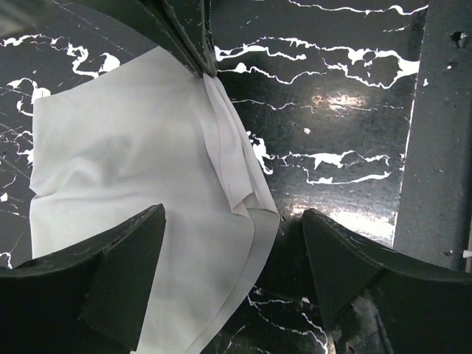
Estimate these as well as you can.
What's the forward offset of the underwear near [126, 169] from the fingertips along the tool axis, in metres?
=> Along where the gripper points, the separation between its tips and the underwear near [126, 169] is 0.044 metres.
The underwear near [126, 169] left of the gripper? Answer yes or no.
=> Yes
